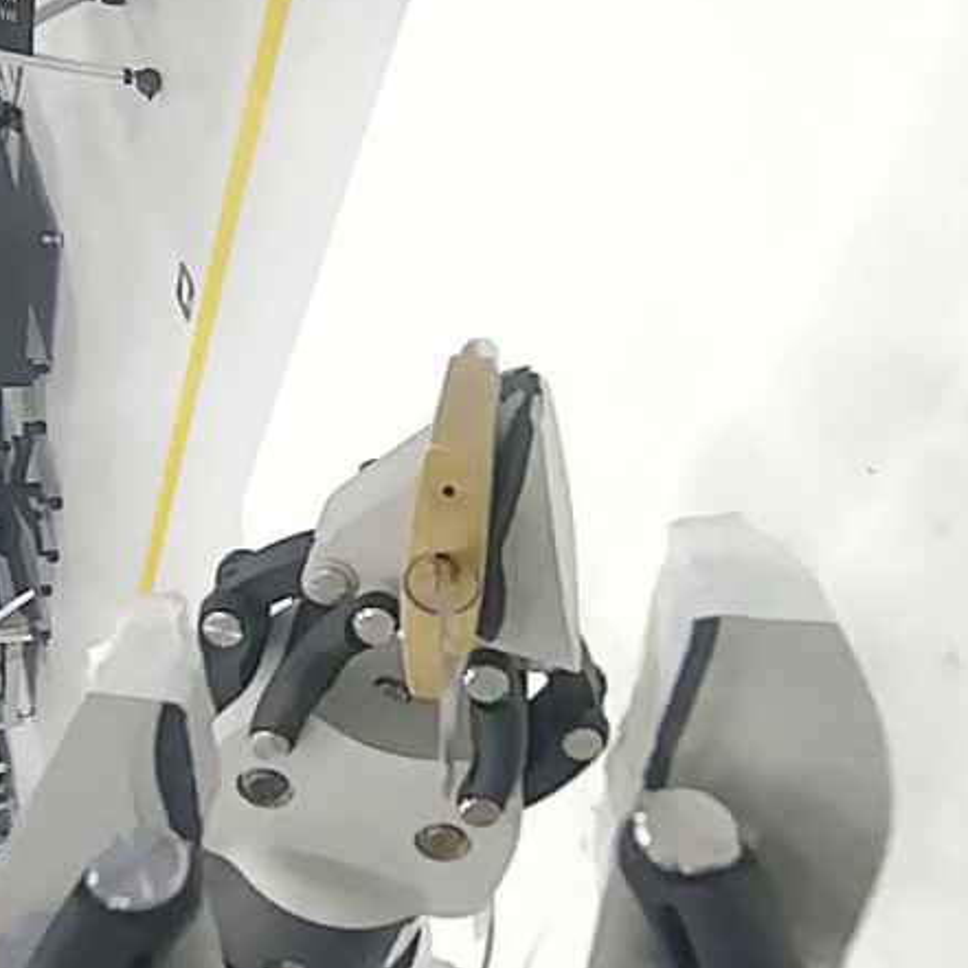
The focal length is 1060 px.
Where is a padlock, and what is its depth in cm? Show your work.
Position in the image: (453, 492)
Opposite edges: (432, 695), (465, 348)
Size in the image = √((465 - 432)² + (695 - 348)²) = 349 px
Actual size ≈ 5.6 cm
Depth = focal length × actual size / size in the image = 1060 × 5.6 / 349 = 17.0 cm
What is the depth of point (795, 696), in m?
0.094
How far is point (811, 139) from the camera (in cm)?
31.5
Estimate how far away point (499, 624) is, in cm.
18.0
